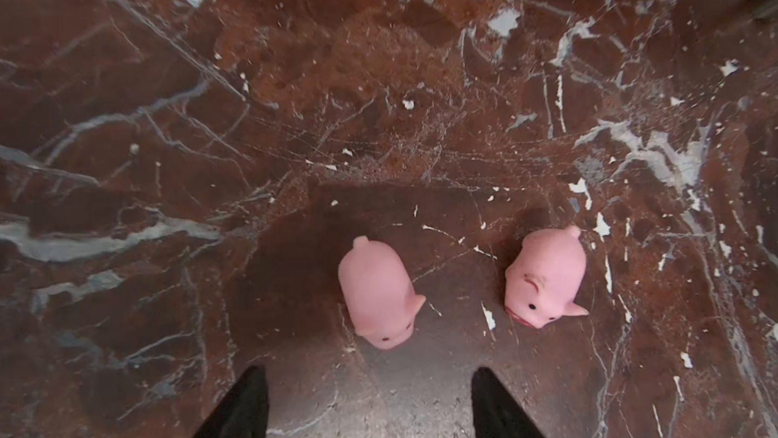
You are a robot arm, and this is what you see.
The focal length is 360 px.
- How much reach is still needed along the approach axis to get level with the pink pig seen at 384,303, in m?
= 0.056
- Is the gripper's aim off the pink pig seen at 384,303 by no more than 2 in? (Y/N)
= Y
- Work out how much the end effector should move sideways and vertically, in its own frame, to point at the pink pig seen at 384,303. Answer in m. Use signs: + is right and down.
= 0.006, 0.025
